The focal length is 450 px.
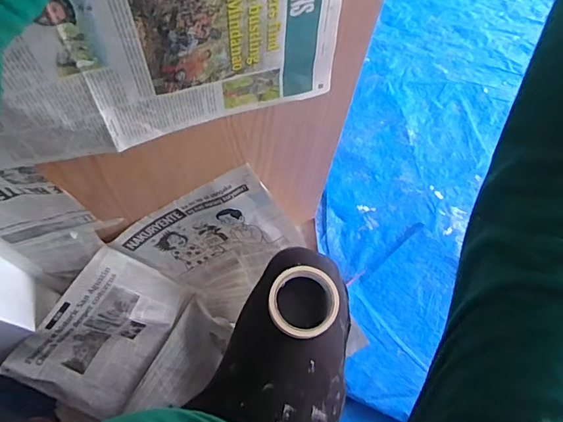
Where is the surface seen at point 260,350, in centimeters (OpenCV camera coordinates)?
(-2.9, 19.1, 62.1)

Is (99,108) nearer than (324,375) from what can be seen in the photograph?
Yes

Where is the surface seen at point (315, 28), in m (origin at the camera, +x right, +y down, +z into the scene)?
(0.036, -0.195, 0.483)

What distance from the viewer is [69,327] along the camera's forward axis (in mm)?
846

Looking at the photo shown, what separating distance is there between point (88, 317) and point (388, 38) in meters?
1.121

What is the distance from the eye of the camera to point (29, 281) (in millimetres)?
822

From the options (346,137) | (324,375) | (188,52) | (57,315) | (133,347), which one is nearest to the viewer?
(188,52)

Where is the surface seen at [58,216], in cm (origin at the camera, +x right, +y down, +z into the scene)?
(-34.8, 0.9, 70.7)

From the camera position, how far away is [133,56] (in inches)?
17.05

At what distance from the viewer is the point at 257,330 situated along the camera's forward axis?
2.078 feet

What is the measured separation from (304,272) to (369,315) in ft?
1.444

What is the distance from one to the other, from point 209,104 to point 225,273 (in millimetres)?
499

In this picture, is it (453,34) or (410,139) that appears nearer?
(410,139)

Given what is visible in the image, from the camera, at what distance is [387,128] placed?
48.80 inches

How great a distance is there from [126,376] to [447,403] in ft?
2.719

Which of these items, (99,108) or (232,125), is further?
(232,125)

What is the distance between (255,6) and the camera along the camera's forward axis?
1.412 ft

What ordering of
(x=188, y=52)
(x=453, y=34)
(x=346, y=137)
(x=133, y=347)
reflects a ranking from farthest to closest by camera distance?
(x=453, y=34) → (x=346, y=137) → (x=133, y=347) → (x=188, y=52)

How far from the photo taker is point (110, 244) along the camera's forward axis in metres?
0.825

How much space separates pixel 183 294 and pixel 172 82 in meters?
0.609

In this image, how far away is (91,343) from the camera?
892 mm

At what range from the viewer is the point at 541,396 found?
208 millimetres

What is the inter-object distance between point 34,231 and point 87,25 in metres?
0.455
